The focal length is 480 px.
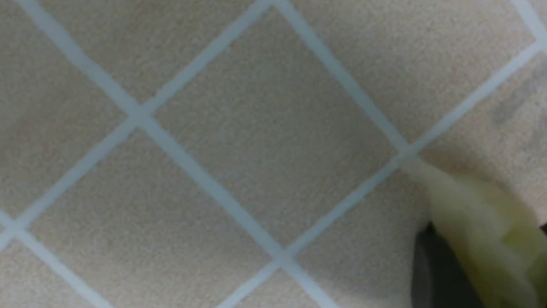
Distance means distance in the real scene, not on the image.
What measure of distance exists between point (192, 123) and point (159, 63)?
0.015m

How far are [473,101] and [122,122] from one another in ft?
0.268

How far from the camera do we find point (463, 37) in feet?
0.358

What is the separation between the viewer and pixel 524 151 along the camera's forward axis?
116 mm

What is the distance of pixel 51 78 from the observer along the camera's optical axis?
10.8 centimetres

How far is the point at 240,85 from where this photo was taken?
0.361 feet

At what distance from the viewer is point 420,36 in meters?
0.109

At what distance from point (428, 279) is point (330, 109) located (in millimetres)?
43

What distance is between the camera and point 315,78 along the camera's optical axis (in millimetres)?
110

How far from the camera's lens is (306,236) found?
0.119m

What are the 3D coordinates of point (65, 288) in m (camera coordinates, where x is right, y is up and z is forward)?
(-0.050, -0.032, 0.119)

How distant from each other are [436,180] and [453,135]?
0.038 ft

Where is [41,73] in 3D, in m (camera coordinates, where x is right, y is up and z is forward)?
(-0.050, 0.017, 0.108)

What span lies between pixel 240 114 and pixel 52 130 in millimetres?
42

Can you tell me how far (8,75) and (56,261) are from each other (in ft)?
0.144

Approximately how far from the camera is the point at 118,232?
11.7cm

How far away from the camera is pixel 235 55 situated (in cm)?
10.8

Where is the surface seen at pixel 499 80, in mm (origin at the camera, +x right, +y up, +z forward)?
(54, 17, 112)
